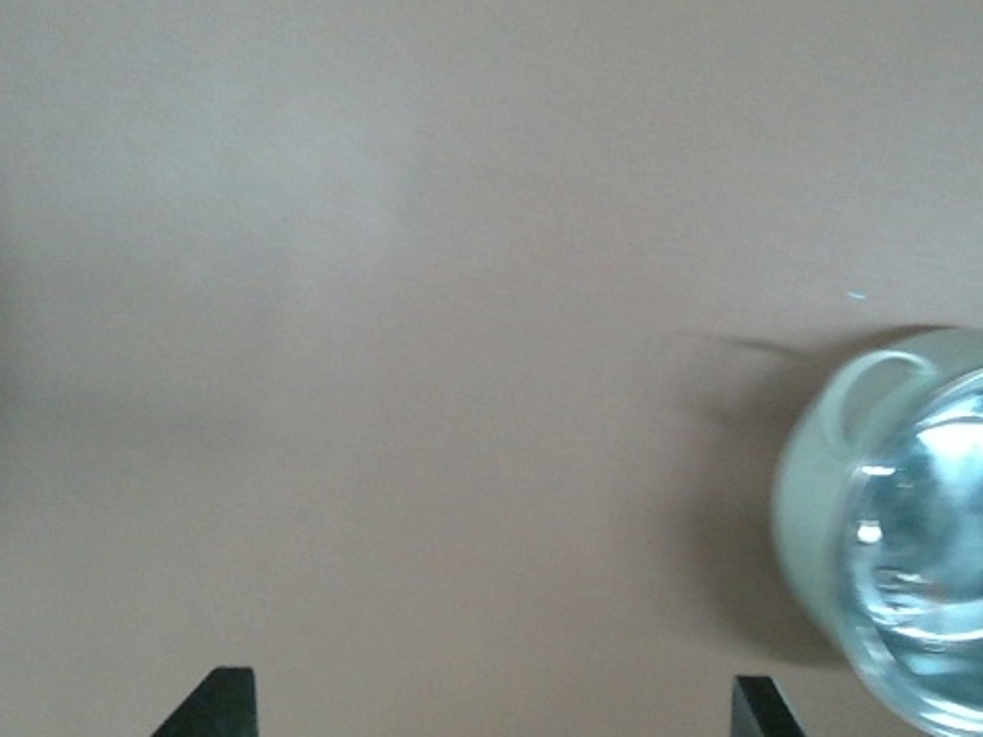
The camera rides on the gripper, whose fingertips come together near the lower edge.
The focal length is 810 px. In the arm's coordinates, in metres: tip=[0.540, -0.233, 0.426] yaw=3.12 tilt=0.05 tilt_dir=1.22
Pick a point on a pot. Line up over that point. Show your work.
Pot: at (804, 527)
Where the gripper would land: (542, 416)
Error right in the picture ≈ 0.168 m
Error up in the picture ≈ -0.062 m
Picture right, in the arm's axes = (cos(yaw), sin(yaw)) = (cos(3.12), sin(3.12)) = (-1.000, 0.022)
Picture up, in the arm's axes = (-sin(yaw), cos(yaw)) = (-0.022, -1.000)
Move = error right × picture right + error up × picture up = 0.168 × (-1.000, 0.022) + (-0.062) × (-0.022, -1.000) = (-0.167, 0.066) m
New position = tip + move = (0.540, -0.233) + (-0.167, 0.066) = (0.373, -0.167) m
Distance to move = √((-0.167)² + 0.066²) = 0.180 m
Lined up to begin with (within 0.02 m)? 0.180 ≥ 0.02, so no
